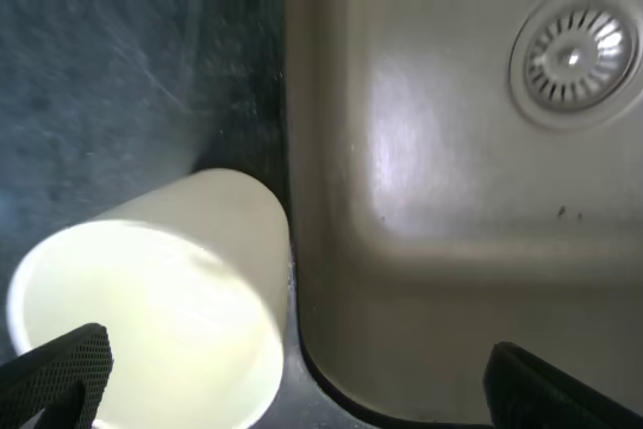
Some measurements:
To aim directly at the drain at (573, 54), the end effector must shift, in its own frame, up.
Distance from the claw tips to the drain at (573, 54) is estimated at 34.0 centimetres.
